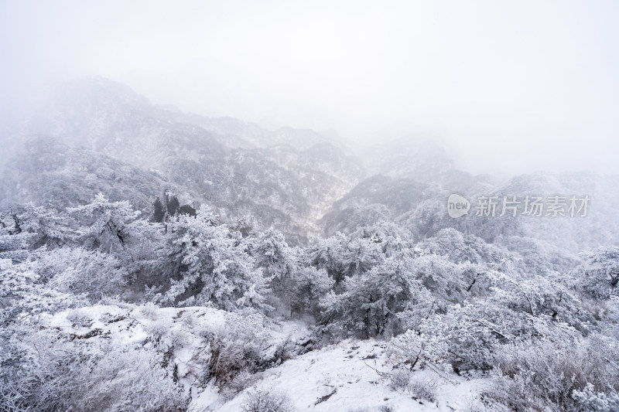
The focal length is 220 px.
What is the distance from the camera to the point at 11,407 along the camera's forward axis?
113 inches

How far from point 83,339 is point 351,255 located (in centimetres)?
1878

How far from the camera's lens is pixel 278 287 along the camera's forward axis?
21.1 meters

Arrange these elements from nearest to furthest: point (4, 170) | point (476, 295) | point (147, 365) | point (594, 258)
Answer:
point (147, 365)
point (594, 258)
point (476, 295)
point (4, 170)

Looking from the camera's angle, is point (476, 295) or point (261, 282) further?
point (476, 295)

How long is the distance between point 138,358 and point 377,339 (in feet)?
28.0

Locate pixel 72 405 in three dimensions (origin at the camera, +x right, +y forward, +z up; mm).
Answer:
(-3639, 3340, -3064)

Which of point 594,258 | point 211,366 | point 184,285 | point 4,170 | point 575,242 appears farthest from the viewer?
point 4,170

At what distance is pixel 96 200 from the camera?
1376 centimetres

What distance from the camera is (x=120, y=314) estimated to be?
23.6 feet

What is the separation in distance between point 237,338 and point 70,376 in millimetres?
5083

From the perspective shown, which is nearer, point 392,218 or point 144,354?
point 144,354

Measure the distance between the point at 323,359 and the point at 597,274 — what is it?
34.9ft

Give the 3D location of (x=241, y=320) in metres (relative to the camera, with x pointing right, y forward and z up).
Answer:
(-2.70, 8.68, -4.57)

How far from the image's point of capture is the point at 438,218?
55.0 m

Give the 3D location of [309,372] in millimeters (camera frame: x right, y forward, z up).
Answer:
(-12, 6742, -5178)

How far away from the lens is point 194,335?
7.62 metres

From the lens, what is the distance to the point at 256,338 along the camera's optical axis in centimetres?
846

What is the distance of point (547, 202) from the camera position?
42.1 metres

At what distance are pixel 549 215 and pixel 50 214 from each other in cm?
7168

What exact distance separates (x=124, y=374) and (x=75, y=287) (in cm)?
1138

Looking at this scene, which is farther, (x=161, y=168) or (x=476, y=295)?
(x=161, y=168)

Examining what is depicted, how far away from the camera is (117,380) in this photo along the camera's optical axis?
3998mm
